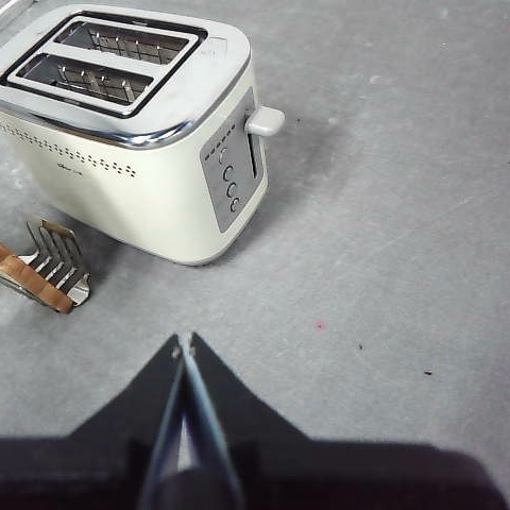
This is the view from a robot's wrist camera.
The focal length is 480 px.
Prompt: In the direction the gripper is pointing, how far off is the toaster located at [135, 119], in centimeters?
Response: Moving straight along its axis, the tool tip reaches the level of the toaster located at [135, 119] after 26.3 centimeters.

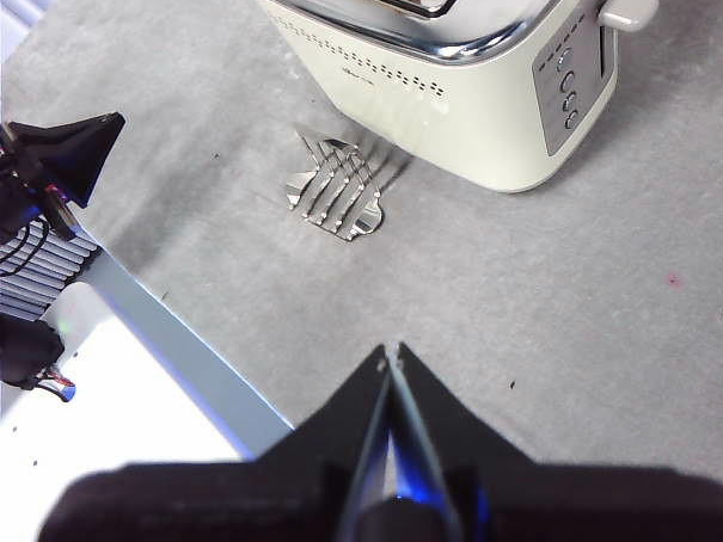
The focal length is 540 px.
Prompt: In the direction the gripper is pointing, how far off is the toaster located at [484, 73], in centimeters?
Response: Moving straight along its axis, the tool tip reaches the level of the toaster located at [484, 73] after 20.8 centimeters.

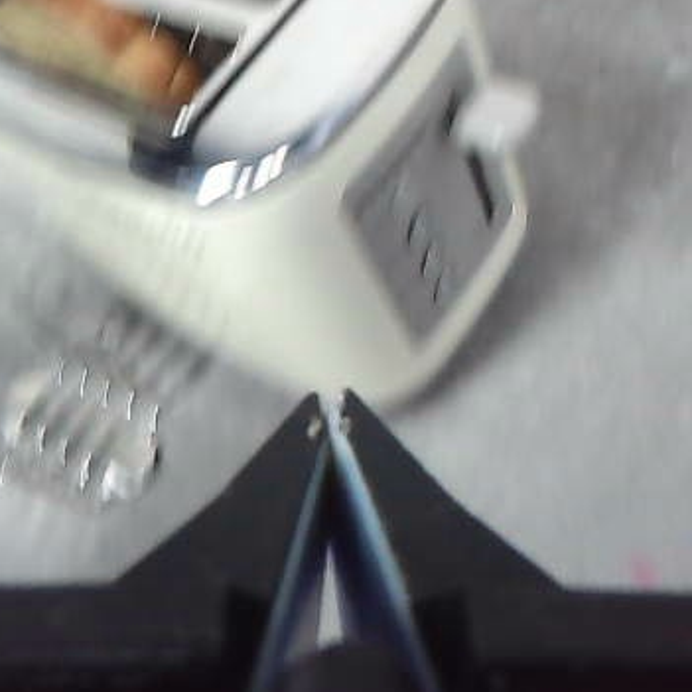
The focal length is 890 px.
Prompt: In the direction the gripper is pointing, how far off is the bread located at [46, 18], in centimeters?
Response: Moving straight along its axis, the tool tip reaches the level of the bread located at [46, 18] after 24.4 centimeters.

